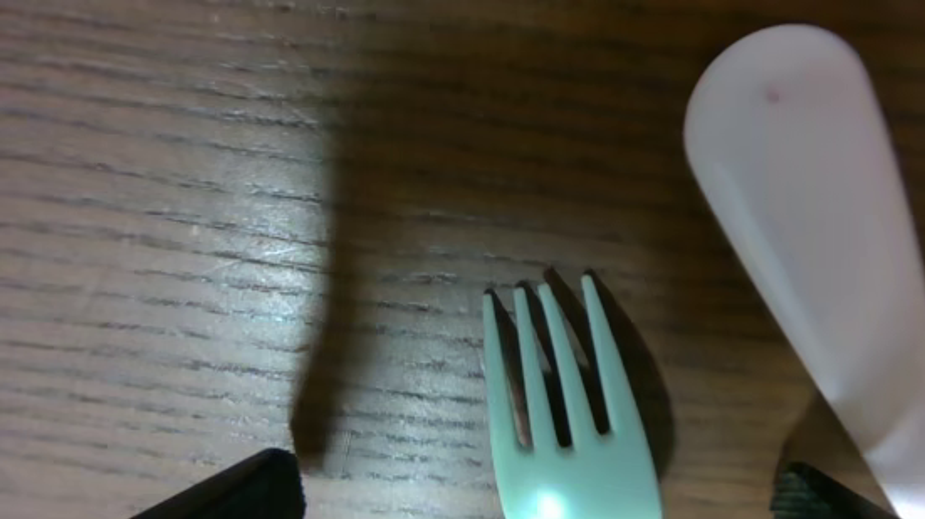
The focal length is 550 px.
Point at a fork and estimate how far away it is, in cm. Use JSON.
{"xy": [580, 494], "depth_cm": 8.5}
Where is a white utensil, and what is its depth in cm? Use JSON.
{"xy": [789, 148], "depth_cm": 7.2}
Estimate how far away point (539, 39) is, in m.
0.07
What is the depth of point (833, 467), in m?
0.10
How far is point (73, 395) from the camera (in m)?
0.10
